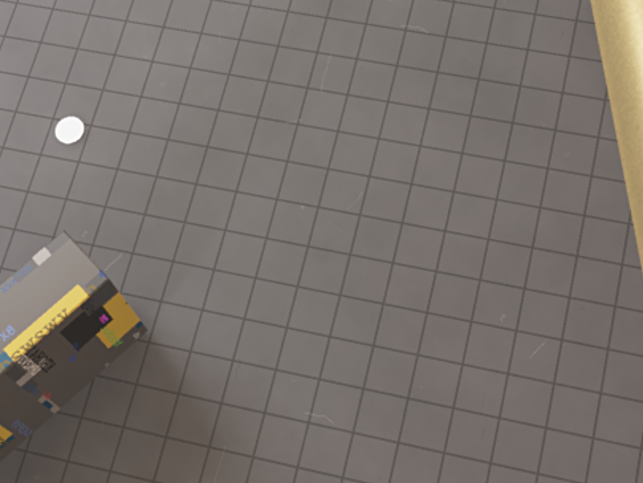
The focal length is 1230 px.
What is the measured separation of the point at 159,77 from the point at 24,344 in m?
0.226

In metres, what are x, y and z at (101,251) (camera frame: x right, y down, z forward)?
(-0.133, 0.006, 0.741)

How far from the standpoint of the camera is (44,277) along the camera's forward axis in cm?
63.8

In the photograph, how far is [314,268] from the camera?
725mm

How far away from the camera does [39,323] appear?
0.629m

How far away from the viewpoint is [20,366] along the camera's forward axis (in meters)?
0.632

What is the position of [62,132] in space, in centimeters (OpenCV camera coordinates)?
(-16.2, -6.9, 77.1)

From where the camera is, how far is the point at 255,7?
2.604ft

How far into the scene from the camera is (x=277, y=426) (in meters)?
0.692

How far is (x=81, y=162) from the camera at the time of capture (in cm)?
76.4

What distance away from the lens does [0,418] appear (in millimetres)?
658

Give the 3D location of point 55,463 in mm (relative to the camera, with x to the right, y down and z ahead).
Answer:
(-151, 126, 696)

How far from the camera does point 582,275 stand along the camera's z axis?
2.324ft
